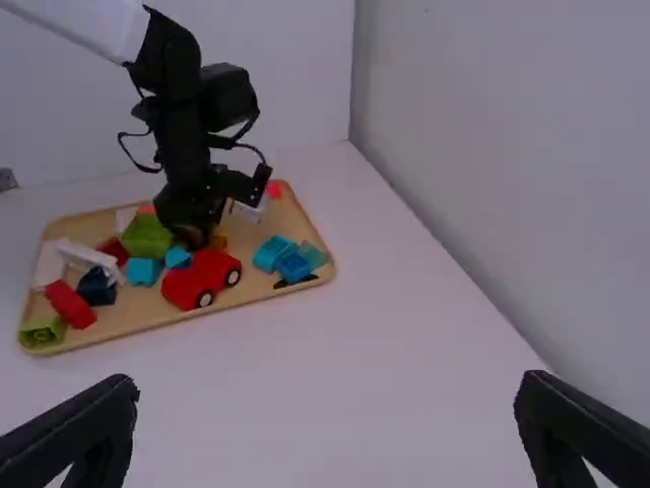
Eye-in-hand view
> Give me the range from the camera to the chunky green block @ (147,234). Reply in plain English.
Roughly 0.53m.
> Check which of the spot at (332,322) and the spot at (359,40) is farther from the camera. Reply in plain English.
The spot at (359,40) is further away.
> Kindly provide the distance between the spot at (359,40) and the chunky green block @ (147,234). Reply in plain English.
Roughly 0.55m.
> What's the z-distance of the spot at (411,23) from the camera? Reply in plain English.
0.59m from the camera.
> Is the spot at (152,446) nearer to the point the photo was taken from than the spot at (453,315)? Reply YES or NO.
YES
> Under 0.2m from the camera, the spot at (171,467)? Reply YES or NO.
NO
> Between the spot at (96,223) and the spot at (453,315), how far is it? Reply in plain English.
Around 0.54m, point to point.
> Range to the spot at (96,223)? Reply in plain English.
It's 0.61m away.
